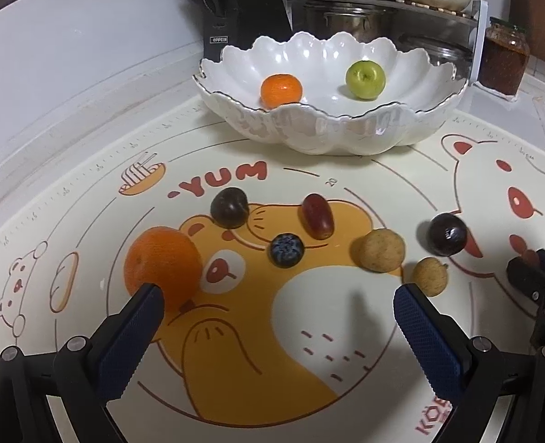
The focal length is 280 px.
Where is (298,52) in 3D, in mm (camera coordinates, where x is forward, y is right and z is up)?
(345, 36, 240)

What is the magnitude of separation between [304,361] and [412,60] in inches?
14.29

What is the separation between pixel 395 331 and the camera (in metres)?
0.14

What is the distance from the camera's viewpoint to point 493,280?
0.466 feet

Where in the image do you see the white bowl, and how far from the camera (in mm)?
(330, 123), 171 mm

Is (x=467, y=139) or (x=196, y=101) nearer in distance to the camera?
(x=467, y=139)

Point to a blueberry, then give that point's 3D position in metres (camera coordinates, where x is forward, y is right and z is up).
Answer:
(286, 250), at (0.164, 0.008, -0.017)

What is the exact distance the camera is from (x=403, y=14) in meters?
0.46

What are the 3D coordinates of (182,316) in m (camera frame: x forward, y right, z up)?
(0.153, -0.053, -0.056)

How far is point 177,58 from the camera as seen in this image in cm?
40.9

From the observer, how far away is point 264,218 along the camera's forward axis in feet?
0.66

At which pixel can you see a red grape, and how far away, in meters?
(319, 215), 0.178 meters

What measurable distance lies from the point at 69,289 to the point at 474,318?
0.908 feet

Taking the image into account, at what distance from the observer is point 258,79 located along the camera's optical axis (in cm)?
33.5

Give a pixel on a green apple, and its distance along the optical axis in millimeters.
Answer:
(366, 79), 284 millimeters

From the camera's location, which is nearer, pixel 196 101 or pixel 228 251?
pixel 228 251

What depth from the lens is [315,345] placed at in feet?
0.45

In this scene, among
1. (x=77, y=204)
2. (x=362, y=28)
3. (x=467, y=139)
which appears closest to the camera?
(x=77, y=204)

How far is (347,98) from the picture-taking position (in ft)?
1.03

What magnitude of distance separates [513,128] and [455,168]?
20.0cm

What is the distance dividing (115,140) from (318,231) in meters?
0.29
